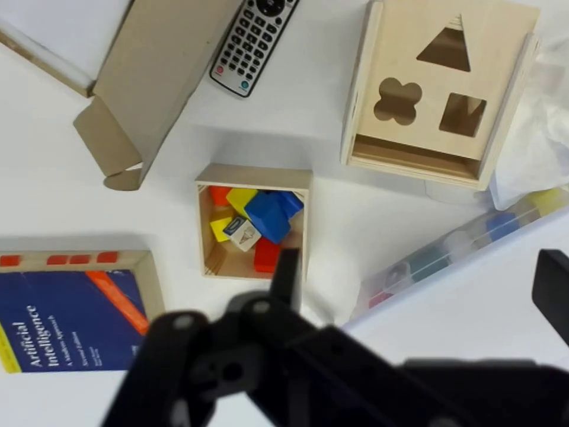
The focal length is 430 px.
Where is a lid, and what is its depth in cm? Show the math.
Location: (429, 89)
Edges: (355, 68), (519, 100)
Span in pixels = sqrt((519 - 355)**2 + (100 - 68)**2) = 167 px
True span ~ 14.8 cm
Depth = focal length * true span / span in pixels = 430 * 14.8 / 167 = 38.1 cm
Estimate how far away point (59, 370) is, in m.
0.661
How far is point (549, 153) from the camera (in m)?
0.494
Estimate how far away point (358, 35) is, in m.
0.475
